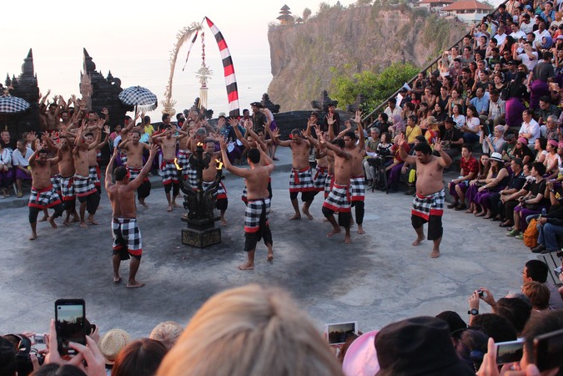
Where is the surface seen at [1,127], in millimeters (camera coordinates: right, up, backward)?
(-6434, 1388, -14142)

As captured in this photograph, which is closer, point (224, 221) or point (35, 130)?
point (224, 221)

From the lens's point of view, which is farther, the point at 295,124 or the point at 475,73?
the point at 295,124

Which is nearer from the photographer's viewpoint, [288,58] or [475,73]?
[475,73]

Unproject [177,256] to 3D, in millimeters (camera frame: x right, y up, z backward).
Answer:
(-1527, -1007, -9096)

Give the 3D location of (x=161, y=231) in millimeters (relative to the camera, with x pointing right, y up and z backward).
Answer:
(-2008, -732, -10373)

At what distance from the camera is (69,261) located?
9.00 meters

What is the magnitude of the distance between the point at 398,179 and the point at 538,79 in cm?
350

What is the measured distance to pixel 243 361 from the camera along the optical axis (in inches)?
49.0

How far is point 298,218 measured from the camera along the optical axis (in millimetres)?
11074

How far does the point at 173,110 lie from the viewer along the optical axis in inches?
658

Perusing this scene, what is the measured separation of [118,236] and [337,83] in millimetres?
26842

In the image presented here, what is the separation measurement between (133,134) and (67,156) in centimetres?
130

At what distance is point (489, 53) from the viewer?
15.4m

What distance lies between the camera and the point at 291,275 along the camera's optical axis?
831 centimetres

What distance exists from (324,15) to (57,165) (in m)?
53.1

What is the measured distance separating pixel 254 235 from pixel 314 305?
64.8 inches

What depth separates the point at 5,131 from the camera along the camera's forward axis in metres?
12.8

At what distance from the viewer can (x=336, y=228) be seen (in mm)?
10084

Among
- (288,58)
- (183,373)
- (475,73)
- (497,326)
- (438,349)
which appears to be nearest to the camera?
(183,373)

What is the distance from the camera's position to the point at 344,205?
9.71 m

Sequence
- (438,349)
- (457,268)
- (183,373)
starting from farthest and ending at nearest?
(457,268) → (438,349) → (183,373)

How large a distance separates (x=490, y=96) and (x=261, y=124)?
5.72 meters
